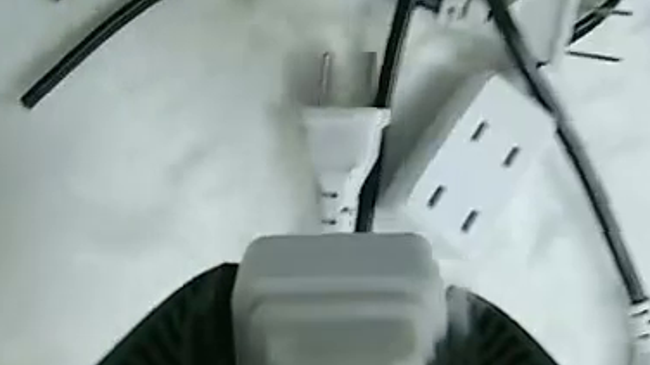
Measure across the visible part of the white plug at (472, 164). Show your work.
Physical size ≈ 2.9 cm
Opposite edges: (427, 130), (512, 195)
Size in the image = √((512 − 427)² + (195 − 130)²) = 107 px
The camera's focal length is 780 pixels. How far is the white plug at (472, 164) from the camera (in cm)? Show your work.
Distance from the camera = focal length × physical size ÷ size in the image = 780 × 2.9 ÷ 107 = 21.1 cm
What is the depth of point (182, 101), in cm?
21.5
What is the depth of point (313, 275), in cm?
11.9
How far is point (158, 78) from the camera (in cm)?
21.4
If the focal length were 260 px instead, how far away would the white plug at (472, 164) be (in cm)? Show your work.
Distance from the camera = focal length × physical size ÷ size in the image = 260 × 2.9 ÷ 107 = 7.0 cm
